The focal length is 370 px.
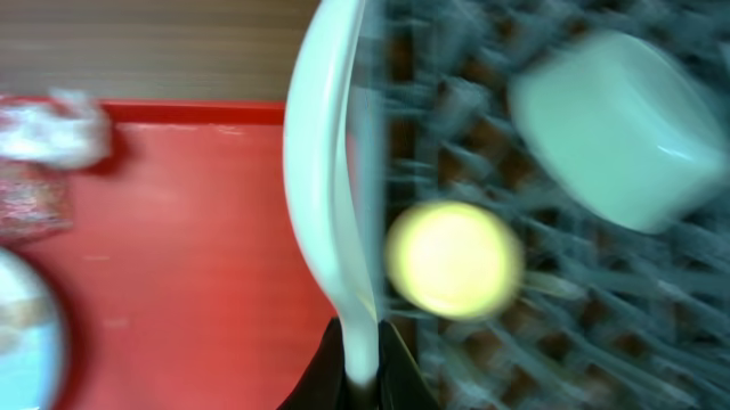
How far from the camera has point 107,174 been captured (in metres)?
0.297

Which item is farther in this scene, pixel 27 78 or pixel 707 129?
pixel 27 78

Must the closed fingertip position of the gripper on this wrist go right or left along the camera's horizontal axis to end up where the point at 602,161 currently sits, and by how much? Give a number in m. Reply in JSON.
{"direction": "right", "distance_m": 0.121}

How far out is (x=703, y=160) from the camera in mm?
175

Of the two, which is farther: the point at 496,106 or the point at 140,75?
the point at 140,75

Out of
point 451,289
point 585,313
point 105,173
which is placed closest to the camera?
point 451,289

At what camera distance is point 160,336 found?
28.4 cm

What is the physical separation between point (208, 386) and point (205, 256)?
99 mm

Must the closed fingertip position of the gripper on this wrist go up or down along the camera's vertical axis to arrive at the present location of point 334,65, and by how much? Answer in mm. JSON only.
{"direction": "up", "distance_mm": 61}

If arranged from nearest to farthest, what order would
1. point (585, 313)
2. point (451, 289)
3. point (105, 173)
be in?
point (451, 289) → point (585, 313) → point (105, 173)

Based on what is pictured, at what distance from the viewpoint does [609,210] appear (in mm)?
191

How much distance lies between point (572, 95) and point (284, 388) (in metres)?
0.273

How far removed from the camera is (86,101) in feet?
0.939

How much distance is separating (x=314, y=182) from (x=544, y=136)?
16.8cm

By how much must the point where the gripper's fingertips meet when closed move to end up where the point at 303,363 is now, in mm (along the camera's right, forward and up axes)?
(-43, 185, -87)

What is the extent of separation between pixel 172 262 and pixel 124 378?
9.5cm

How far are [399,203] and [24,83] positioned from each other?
33.0cm

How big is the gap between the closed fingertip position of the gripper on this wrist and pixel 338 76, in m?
0.064

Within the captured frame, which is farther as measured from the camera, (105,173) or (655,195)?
(105,173)

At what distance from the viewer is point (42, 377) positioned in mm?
278

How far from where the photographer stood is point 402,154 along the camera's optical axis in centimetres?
28.7

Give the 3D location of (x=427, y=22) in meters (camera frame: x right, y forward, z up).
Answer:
(0.052, 0.290, 0.143)

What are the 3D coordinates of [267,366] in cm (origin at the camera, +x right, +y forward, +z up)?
(-7.2, 28.0, -12.4)

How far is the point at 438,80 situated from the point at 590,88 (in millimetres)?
120

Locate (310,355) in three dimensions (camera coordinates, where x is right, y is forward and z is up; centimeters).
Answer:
(-3.9, 28.0, -11.6)

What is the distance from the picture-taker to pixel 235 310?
285 mm

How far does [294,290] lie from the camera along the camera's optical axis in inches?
11.21
